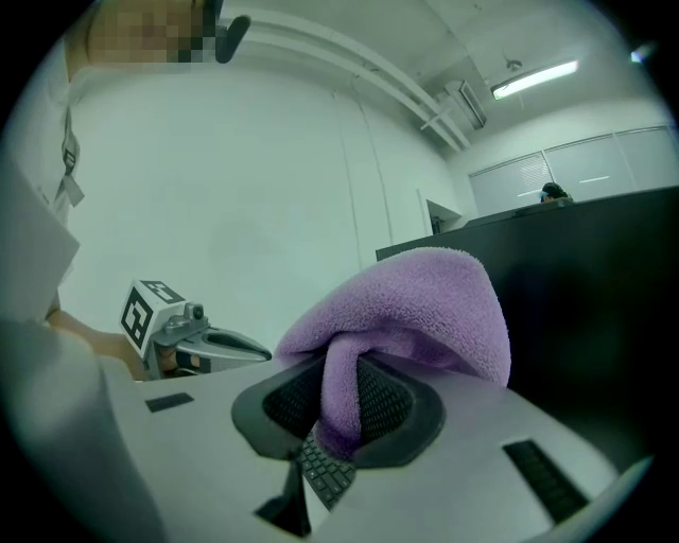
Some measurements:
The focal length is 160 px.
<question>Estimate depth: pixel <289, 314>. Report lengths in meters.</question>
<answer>Approximately 0.755m.</answer>
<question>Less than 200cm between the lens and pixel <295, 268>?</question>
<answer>Yes.</answer>
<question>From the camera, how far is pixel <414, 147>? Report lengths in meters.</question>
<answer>Approximately 1.540m.</answer>
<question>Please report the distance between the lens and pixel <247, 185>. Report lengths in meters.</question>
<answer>Approximately 0.675m.</answer>
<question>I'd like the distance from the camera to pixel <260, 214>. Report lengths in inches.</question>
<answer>Approximately 27.8in.</answer>
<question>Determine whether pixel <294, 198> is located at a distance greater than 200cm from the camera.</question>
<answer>No.</answer>
